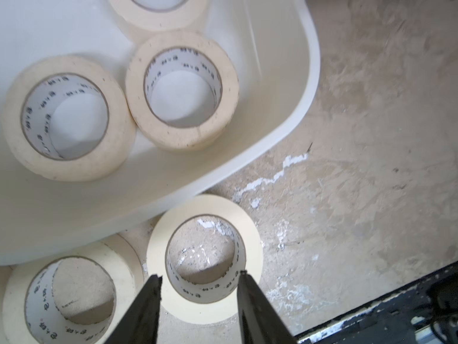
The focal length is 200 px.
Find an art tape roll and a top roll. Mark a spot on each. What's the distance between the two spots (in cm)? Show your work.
Art tape roll: at (175, 50), depth: about 20.7 cm
Top roll: at (142, 21), depth: about 20.4 cm
Gap across the image: about 4.3 cm
Depth gap = 20.7 - 20.4 = 0.3 cm
Distance = sqrt(gap across the image^2 + depth gap^2) = sqrt(4.3^2 + 0.3^2) = 4.3 cm
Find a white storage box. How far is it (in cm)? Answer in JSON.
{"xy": [0, 216], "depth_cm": 16.8}
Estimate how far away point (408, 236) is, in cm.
25.8
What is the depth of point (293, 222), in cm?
24.4
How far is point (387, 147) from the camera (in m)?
0.264
